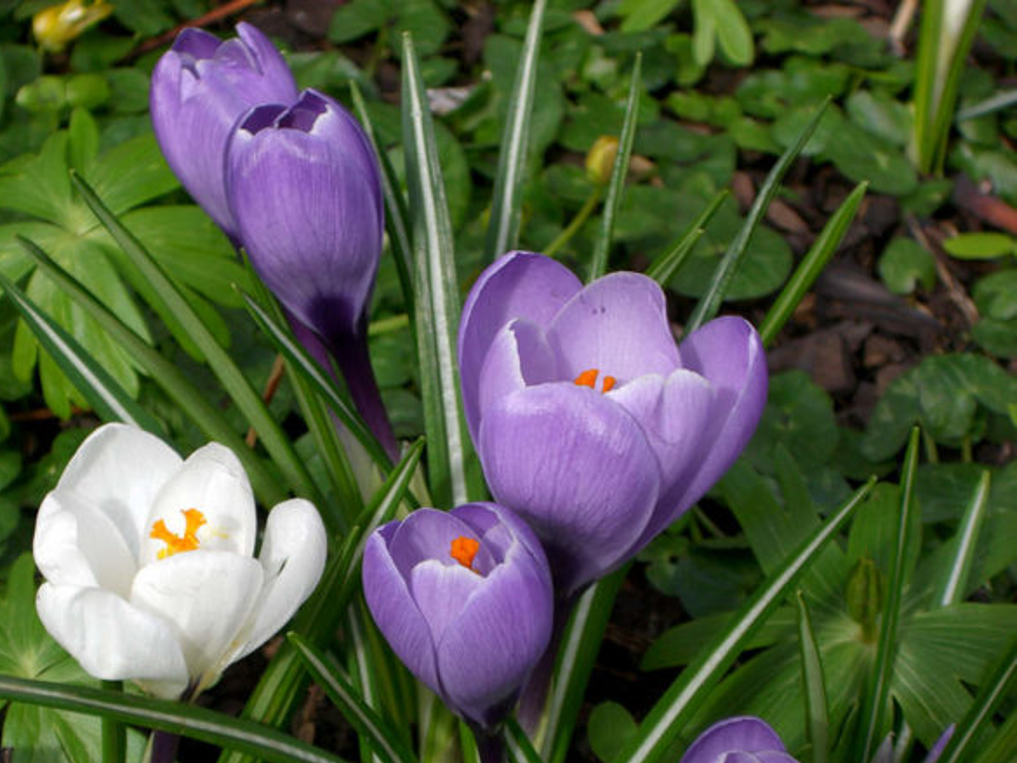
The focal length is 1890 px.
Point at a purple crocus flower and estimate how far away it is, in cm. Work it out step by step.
Pixel: (313, 228)
Edge pixels: (282, 106), (390, 451)
Size in the image = √((390 - 282)² + (451 - 106)²) = 362 px
True size ≈ 6.1 cm
Depth = focal length × true size / size in the image = 1890 × 6.1 / 362 = 31.8 cm
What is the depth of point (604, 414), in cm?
27.1
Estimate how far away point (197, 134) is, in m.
0.333
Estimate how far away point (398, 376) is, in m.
0.473
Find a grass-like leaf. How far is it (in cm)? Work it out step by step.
Pixel: (437, 301)
Edge pixels: (409, 33), (454, 503)
Size in the image = √((454 - 409)² + (503 - 33)²) = 472 px
True size ≈ 9.0 cm
Depth = focal length × true size / size in the image = 1890 × 9.0 / 472 = 36.0 cm
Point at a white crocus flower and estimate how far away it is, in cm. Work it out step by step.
Pixel: (166, 560)
Edge pixels: (37, 536), (312, 588)
Size in the image = √((312 - 37)² + (588 - 536)²) = 280 px
True size ≈ 4.5 cm
Depth = focal length × true size / size in the image = 1890 × 4.5 / 280 = 30.4 cm
